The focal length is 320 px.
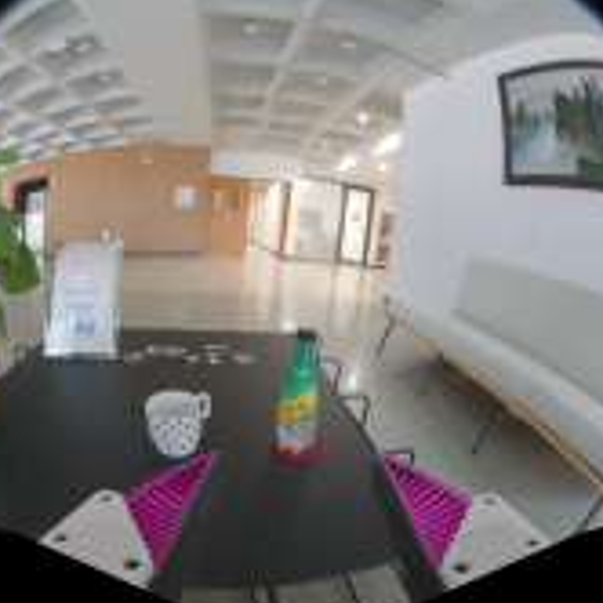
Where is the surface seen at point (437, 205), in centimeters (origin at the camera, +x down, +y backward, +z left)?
(-101.9, -295.2, -138.6)

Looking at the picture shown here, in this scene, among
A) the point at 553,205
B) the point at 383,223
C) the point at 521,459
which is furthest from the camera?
the point at 383,223

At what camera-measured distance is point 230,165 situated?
7260mm

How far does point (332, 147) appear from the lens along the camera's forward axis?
692.3cm

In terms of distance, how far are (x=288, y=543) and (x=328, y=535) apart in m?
0.054

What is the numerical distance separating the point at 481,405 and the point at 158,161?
7.904 meters

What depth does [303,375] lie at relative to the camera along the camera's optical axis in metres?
0.462

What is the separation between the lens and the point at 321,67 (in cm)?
311.1

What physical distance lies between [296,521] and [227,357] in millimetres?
573

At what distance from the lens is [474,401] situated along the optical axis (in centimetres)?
156.9

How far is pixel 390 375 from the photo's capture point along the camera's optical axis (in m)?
1.843

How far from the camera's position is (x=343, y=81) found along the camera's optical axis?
379.0cm

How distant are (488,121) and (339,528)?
3.034m

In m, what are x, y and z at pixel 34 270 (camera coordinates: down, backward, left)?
(-0.140, -0.783, 0.904)

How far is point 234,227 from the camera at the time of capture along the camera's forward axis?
24.944 feet

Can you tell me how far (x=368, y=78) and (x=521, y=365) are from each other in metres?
3.771

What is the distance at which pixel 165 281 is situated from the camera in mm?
4317

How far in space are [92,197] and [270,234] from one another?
4.753 meters

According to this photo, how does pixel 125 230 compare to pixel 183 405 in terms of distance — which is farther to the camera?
pixel 125 230

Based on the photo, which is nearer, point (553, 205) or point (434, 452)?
point (434, 452)

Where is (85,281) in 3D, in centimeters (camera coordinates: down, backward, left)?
(-7.4, -74.1, 60.4)

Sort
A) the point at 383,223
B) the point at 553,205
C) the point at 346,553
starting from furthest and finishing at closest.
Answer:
the point at 383,223 > the point at 553,205 > the point at 346,553

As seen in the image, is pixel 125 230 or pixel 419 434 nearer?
pixel 419 434
